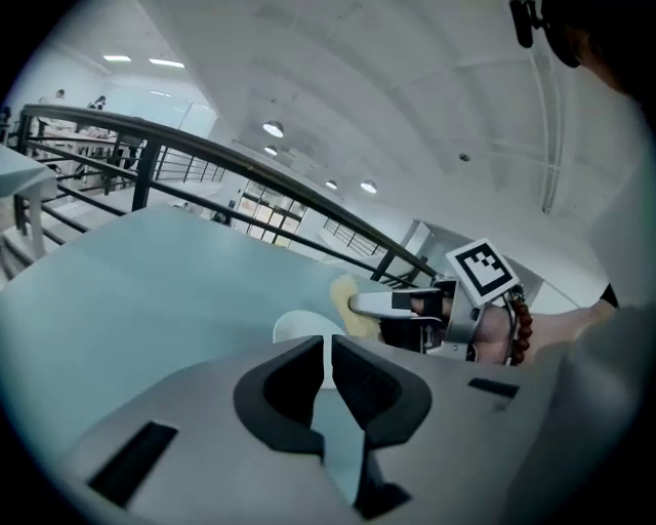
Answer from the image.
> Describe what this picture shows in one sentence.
A fisheye view from a gripper shows a pale blue-green tabletop with a white round item and a yellowish object held by a second hand-worn gripper, with a dark railing and a white-ceilinged indoor space behind.
> Checking: how far is the surface at (436, 315) from the surface at (267, 283)? Report lengths in meters. Round it. Tell me briefly.
About 0.4 metres.
> Find the real distance, not the image one, between the surface at (310, 173) and the surface at (349, 120). Report lengths in meters. Round it. Tell me briefly.
The distance is about 3.2 metres.
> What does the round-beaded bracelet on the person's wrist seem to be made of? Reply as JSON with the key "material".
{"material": "wood"}
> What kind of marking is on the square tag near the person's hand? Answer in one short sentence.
It has a black-and-white blocky pattern, like a fiducial marker.
> Identify the one closer to the camera: the surface at (217, 218) or the plate at (298, 326). Tell me briefly.
Looks like the plate at (298, 326).
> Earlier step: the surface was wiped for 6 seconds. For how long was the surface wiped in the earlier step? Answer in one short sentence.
The surface was wiped for 6 seconds.
> Could you work out the distance between the surface at (379, 178) and the plate at (298, 326)? Report lengths in meters. Round it. Tell me briefly.
roughly 6.1 metres
